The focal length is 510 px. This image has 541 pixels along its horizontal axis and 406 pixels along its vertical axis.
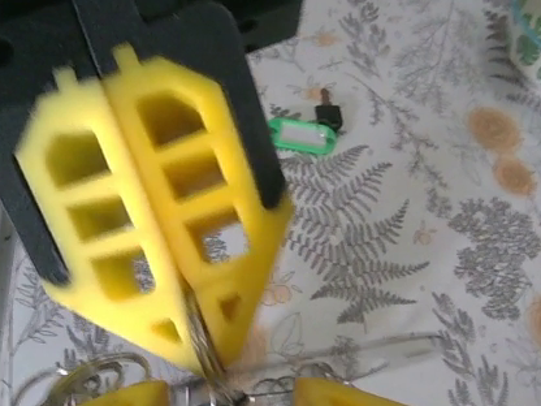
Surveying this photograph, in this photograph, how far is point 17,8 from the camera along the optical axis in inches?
3.52

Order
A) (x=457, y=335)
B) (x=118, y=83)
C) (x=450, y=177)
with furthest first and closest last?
(x=450, y=177), (x=457, y=335), (x=118, y=83)

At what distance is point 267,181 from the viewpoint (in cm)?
9.5

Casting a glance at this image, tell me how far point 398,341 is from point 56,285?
228 mm

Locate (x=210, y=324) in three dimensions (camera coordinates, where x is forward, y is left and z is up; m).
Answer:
(0.099, 0.012, -0.024)

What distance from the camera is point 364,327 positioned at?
0.930ft

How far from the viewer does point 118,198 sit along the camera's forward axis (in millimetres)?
93

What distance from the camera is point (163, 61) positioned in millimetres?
88

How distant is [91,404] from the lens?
7.7 centimetres

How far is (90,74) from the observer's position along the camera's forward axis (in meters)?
0.09

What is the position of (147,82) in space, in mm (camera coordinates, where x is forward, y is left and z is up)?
(88, 22, 21)

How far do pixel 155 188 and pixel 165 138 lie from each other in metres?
0.01

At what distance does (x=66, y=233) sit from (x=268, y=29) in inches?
3.20

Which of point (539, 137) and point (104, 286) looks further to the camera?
point (539, 137)

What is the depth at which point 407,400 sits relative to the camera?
26.7cm

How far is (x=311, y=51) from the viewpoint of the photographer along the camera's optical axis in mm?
390

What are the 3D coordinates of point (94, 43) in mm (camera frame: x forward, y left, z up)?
(86, 31, 28)

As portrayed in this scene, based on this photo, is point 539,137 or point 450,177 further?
point 539,137

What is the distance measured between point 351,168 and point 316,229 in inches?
2.14

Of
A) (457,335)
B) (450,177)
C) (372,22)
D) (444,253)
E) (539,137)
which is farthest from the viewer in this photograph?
(372,22)

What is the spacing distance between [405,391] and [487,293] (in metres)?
0.08

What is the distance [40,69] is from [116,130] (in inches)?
0.69

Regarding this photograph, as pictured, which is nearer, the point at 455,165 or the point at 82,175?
the point at 82,175
